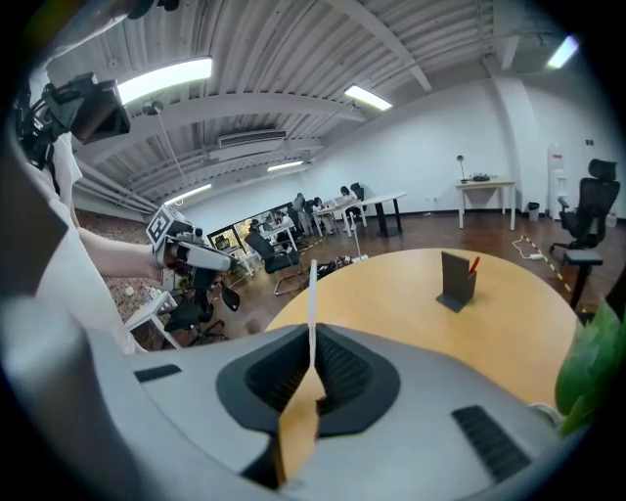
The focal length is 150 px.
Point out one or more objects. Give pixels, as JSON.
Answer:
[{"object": "card", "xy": [311, 298]}]

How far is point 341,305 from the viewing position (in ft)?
1.676

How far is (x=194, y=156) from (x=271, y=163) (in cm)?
302.7

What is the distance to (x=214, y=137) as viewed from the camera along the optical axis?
83.03 inches

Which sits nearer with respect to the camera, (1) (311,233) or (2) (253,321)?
(2) (253,321)

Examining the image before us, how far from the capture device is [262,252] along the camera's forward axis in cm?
201.1

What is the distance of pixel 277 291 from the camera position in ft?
7.681

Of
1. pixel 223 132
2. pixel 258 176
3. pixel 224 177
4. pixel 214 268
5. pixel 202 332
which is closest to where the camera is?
pixel 214 268

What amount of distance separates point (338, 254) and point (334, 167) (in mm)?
3250

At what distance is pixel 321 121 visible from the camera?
3.082 m

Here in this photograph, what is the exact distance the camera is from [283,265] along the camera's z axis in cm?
203.4

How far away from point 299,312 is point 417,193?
3876mm

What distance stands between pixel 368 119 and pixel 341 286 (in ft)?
14.063

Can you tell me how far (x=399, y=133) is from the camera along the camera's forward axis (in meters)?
2.563

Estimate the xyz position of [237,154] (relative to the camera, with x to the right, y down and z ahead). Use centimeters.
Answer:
(-162.2, -204.2, 266.3)

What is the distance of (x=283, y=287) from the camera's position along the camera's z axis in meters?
2.397

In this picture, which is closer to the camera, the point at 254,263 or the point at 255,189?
the point at 254,263

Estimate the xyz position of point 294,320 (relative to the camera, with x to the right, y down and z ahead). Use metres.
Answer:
(-0.065, 0.272, 0.518)
